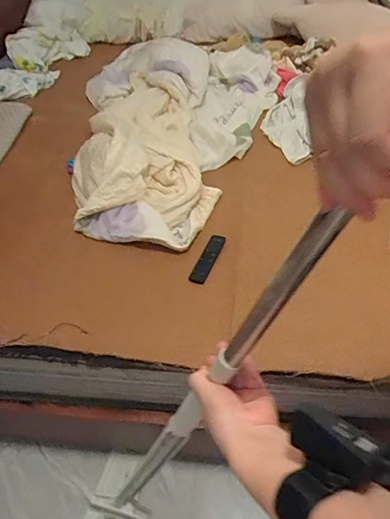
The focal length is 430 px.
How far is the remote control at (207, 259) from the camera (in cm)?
100.6
